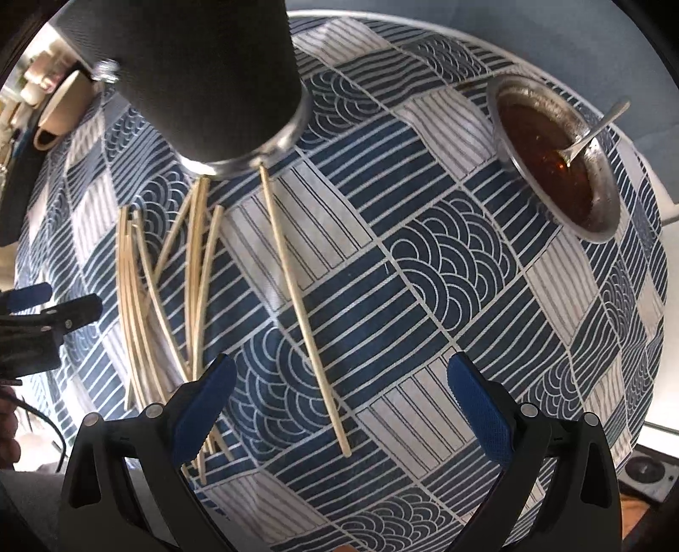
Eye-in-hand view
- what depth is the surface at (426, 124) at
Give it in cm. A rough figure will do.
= 16
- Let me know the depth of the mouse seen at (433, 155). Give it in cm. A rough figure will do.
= Not found.
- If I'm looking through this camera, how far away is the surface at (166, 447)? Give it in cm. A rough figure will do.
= 5
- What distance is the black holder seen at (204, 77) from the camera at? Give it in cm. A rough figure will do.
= 8
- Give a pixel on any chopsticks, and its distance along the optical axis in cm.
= (191, 263), 15 centimeters
